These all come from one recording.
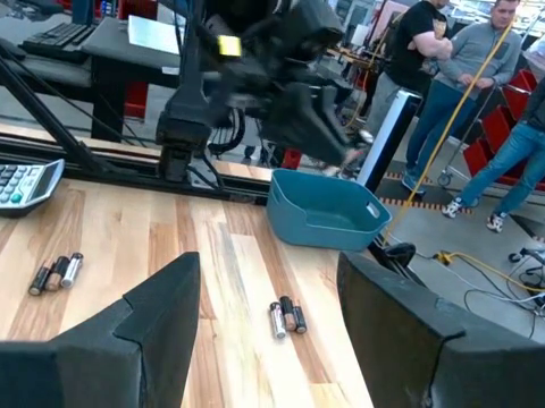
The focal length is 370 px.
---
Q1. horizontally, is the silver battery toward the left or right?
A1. left

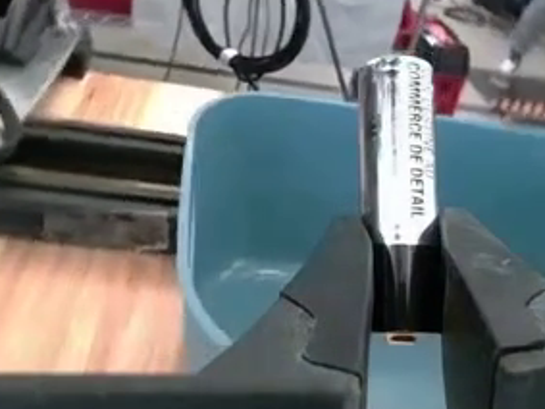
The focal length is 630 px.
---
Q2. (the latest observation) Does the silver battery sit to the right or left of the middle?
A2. right

